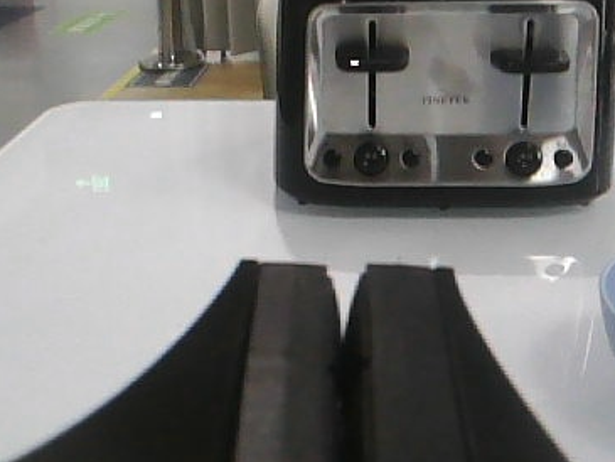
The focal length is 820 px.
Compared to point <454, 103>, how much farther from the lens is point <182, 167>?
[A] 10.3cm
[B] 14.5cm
B
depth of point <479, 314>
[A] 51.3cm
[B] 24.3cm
A
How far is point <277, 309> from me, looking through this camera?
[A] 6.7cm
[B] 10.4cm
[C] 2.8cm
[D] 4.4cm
B
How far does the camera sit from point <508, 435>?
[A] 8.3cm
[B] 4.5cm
A
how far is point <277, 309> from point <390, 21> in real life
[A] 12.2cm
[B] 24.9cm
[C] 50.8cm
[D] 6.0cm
C
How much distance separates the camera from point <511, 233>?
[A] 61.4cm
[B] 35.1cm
A
